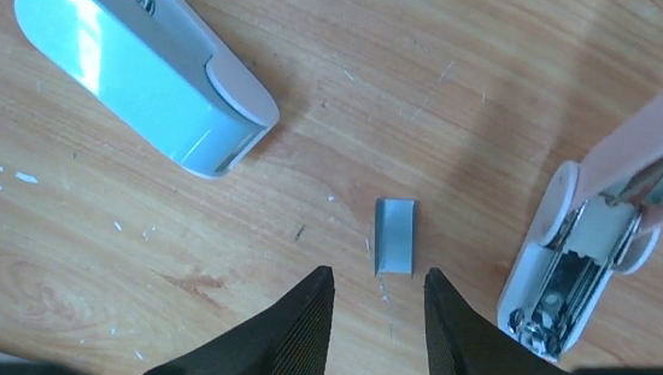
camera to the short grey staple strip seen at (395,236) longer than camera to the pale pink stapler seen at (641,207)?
yep

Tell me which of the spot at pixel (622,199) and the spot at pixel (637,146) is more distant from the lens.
The spot at pixel (622,199) is deeper.

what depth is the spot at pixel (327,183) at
Looks like 17.5 cm.

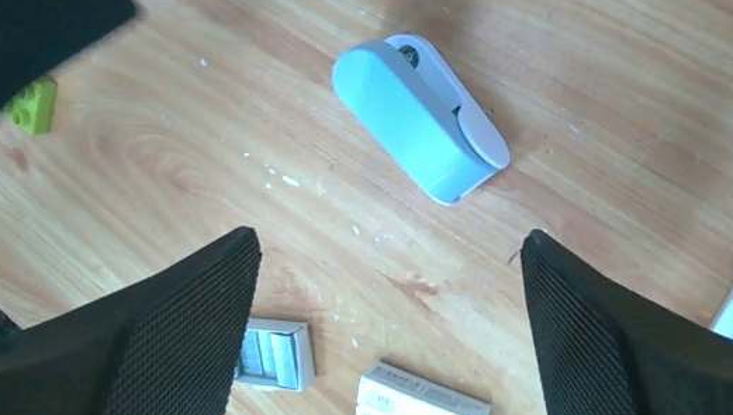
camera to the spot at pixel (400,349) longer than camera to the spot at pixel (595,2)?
yep

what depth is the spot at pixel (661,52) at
Looks like 18.8 cm.

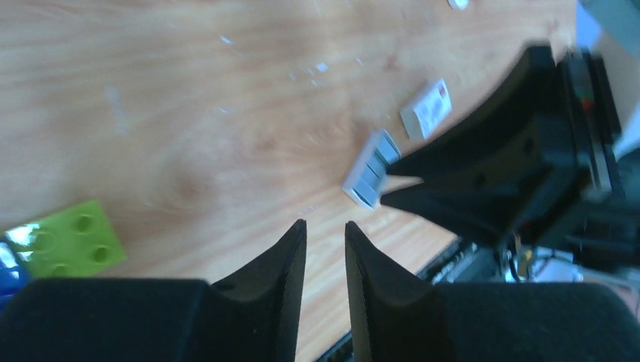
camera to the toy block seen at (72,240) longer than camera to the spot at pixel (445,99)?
nope

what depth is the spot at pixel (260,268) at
Looks like 8.9 cm.

